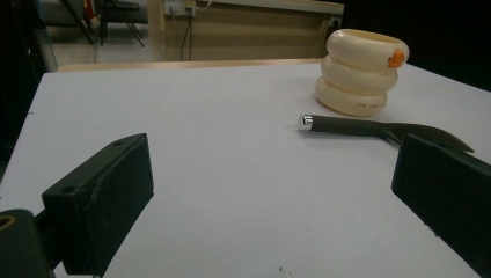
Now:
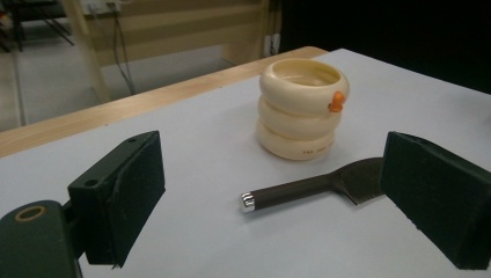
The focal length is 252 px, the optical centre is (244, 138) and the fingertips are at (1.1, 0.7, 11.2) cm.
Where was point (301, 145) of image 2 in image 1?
[356, 99]
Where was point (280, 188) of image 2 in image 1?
[336, 119]
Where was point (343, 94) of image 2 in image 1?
[403, 52]
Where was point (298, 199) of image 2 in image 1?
[349, 133]
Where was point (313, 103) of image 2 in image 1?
[375, 56]
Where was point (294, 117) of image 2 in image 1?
[355, 69]
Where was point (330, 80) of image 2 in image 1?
[392, 41]
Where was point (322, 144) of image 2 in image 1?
[375, 101]
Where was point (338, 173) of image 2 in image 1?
[388, 125]
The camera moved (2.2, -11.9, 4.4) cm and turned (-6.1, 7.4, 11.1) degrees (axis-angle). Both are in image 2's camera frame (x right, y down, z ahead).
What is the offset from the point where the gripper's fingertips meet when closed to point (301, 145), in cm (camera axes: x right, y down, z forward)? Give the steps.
Same point in image 1: (356, 99)
Lens distortion: small
Without the rotation = (356, 99) rotated by (6.1, -7.4, -11.1) degrees = (310, 56)
Disparity in y = 56 − 145 = -89 px
Pixels from centre = 56 − 138 = -82 px
Depth = (focal length × move down − pixels from centre × move ahead) / disparity = (252 × (-11.9) − (-82) × 4.4) / (-89) = (-2998.8 − (-360.8)) / (-89) = -2638 / (-89) = 29.6 cm
Right of the camera = (x − centre x) × depth / focal length = (301 − 244) × 29.6 / 252 = 6.7 cm
Down from the camera = (y − centre y) × depth / focal length = (145 − 138) × 29.6 / 252 = 0.8 cm
From the fingertips = (right, down, depth) − fingertips = (6.7, 0.8, 29.6) − (1.1, 0.7, 11.2) = (5.6, 0.1, 18.4) cm
Between the fingers? no
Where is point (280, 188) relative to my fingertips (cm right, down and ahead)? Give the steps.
Same point in image 1: (336, 119)
Lens distortion: small
Without the rotation = (336, 119) rotated by (6.1, -7.4, -11.1) degrees = (294, 79)
Disparity in y = 79 − 188 = -109 px
Pixels from centre = 79 − 138 = -59 px
Depth = (focal length × move down − pixels from centre × move ahead) / disparity = (252 × (-11.9) − (-59) × 4.4) / (-109) = (-2998.8 − (-259.6)) / (-109) = -2739.2 / (-109) = 25.1 cm
Right of the camera = (x − centre x) × depth / focal length = (280 − 244) × 25.1 / 252 = 3.6 cm
Down from the camera = (y − centre y) × depth / focal length = (188 − 138) × 25.1 / 252 = 5.0 cm
From the fingertips = (right, down, depth) − fingertips = (3.6, 5.0, 25.1) − (1.1, 0.7, 11.2) = (2.5, 4.3, 13.9) cm
Between the fingers? no
